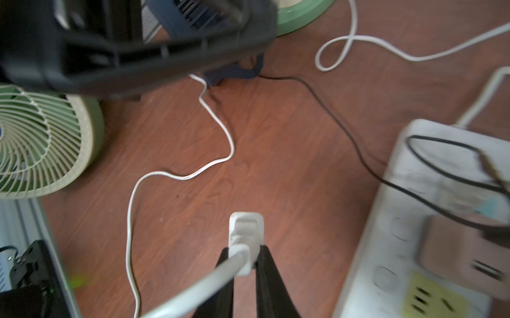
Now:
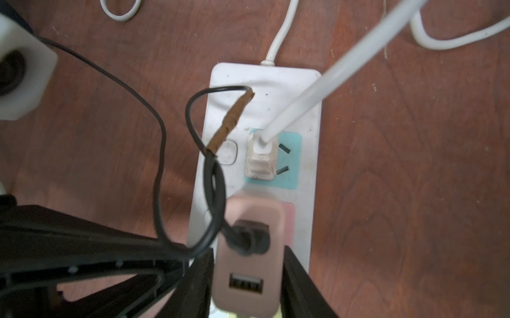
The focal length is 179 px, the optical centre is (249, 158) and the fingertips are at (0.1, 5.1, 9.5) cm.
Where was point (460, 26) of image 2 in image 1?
out of view
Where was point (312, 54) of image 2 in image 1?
[500, 127]
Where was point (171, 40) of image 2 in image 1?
[360, 90]
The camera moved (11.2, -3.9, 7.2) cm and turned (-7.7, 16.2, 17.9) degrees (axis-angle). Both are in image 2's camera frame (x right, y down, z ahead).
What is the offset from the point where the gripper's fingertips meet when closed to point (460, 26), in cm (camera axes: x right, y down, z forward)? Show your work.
In image 1: out of view, so can't triangulate
Depth by eye ≈ 14.4 cm
Right of the camera ≈ 17.0 cm
Down from the camera ≈ -9.9 cm
From the fingertips = (right, down, depth) − fingertips = (17.0, -9.9, 14.4) − (0.1, 5.1, 9.5) = (16.9, -15.0, 4.9) cm
Would closing now pinch that exact spot? no
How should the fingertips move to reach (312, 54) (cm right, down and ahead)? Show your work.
In image 1: (500, 127)
Lens distortion: small
Without the rotation = (500, 127) rotated by (7.7, -16.2, -17.9) degrees = (380, 60)
Shift in x = 380 − 312 = 68 px
Pixels from centre = 380 − 249 = 131 px
Depth = (focal length × move right − pixels from centre × move ahead) ÷ shift = (179 × 11.2 − 131 × 7.2) ÷ 68 = (2004.8 − 943.2) ÷ 68 = 1061.6 ÷ 68 = 15.6 cm
Right of the camera ≈ 5.5 cm
Down from the camera ≈ -8.5 cm
From the fingertips = (right, down, depth) − fingertips = (5.5, -8.5, 15.6) − (0.1, 5.1, 9.5) = (5.4, -13.6, 6.1) cm
Would closing now pinch that exact spot? no
